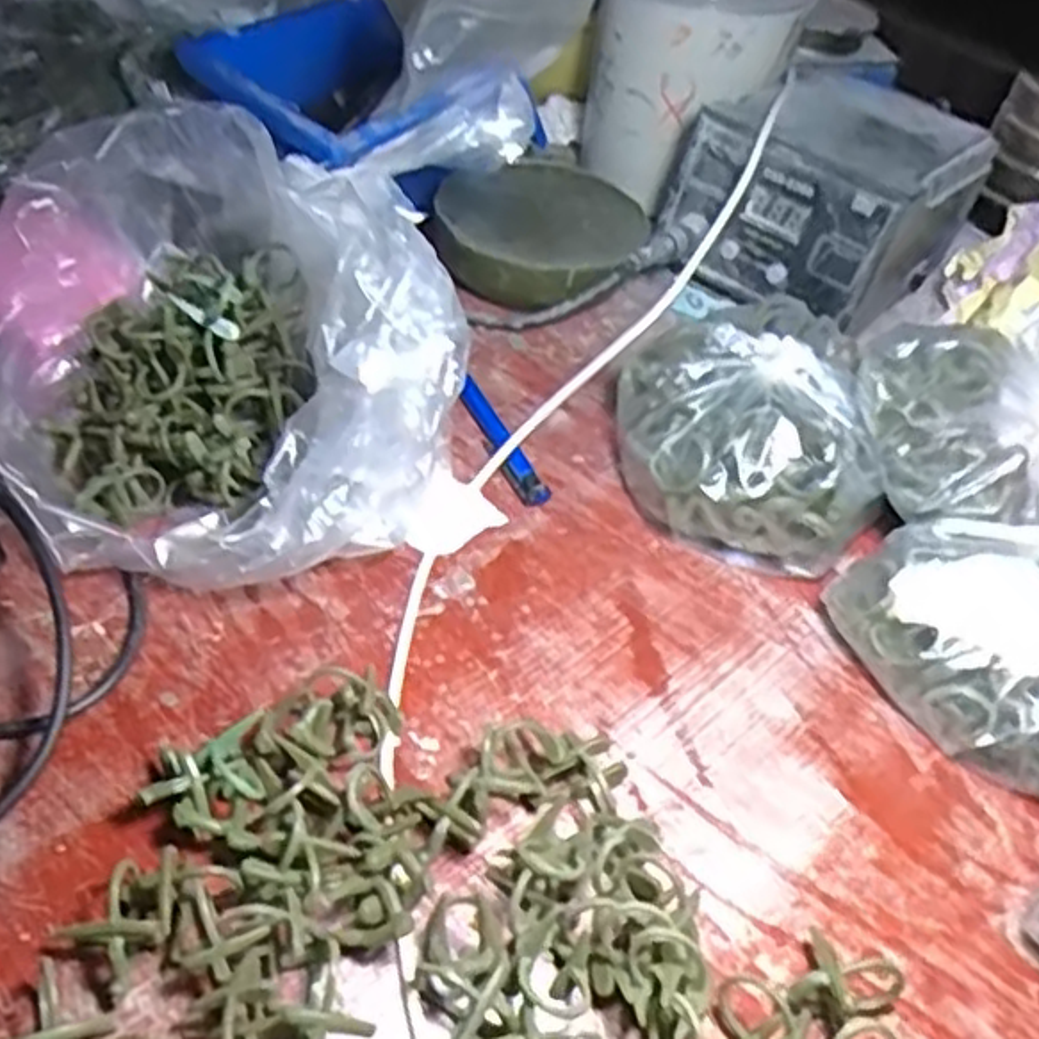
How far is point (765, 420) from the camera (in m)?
0.391
